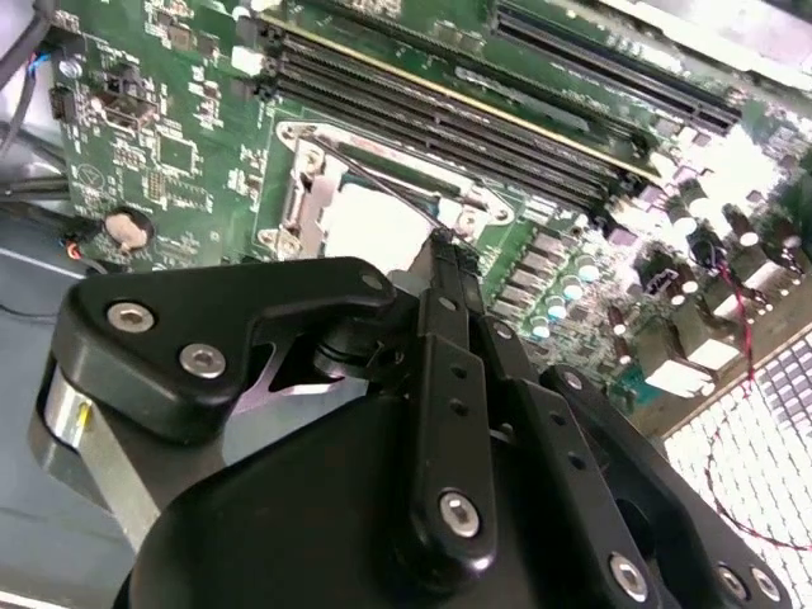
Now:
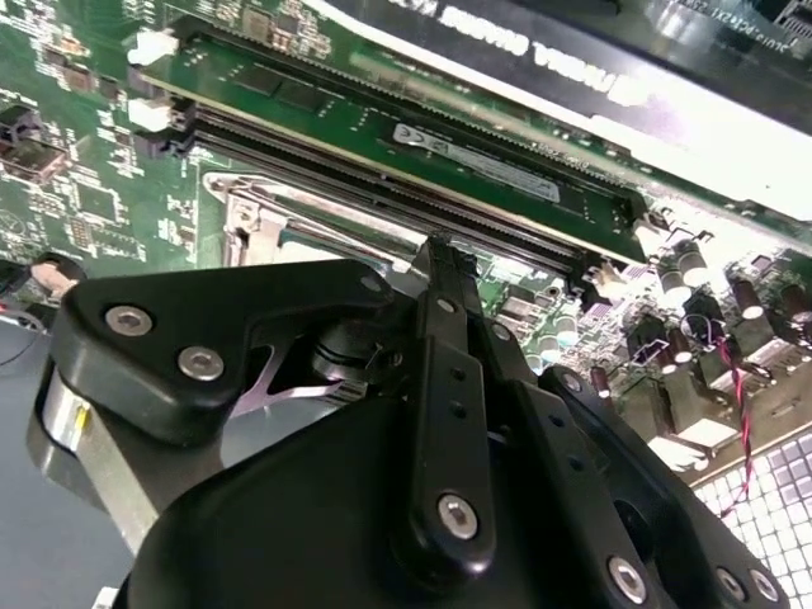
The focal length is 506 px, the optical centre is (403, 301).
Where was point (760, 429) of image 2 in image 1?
[759, 347]
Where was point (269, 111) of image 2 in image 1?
[357, 47]
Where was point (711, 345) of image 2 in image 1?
[714, 269]
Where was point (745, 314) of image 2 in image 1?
[743, 240]
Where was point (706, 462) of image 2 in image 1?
[712, 386]
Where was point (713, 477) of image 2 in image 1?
[719, 396]
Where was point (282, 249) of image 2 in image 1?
[341, 192]
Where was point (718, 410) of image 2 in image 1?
[722, 337]
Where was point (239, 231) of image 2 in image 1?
[303, 177]
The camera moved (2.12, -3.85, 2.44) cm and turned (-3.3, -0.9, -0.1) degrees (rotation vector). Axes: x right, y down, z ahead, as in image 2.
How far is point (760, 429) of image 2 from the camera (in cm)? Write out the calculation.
Match in image 1: (759, 347)
Lens distortion: small
With the camera's turn undone = (759, 347) rotated by (3.3, 0.9, 0.1) degrees = (770, 319)
Parallax in y = 319 - 429 = -110 px
Pixels from centre = 319 - 301 = 18 px
Depth = (focal length · move down - pixels from centre · move ahead) / parallax = (506 · (-3.85) - 18 · 2.44) / (-110) = (-1948.1 - 43.92) / (-110) = -1992.02 / (-110) = 18.1 cm
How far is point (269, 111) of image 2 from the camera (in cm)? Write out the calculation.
Match in image 1: (357, 47)
Lens distortion: small
With the camera's turn undone = (357, 47) rotated by (3.3, 0.9, 0.1) degrees = (364, 10)
Parallax in y = 10 - 111 = -101 px
Pixels from centre = 10 - 301 = -291 px
Depth = (focal length · move down - pixels from centre · move ahead) / parallax = (506 · (-3.85) - (-291) · 2.44) / (-101) = (-1948.1 - (-710.04)) / (-101) = -1238.06 / (-101) = 12.3 cm
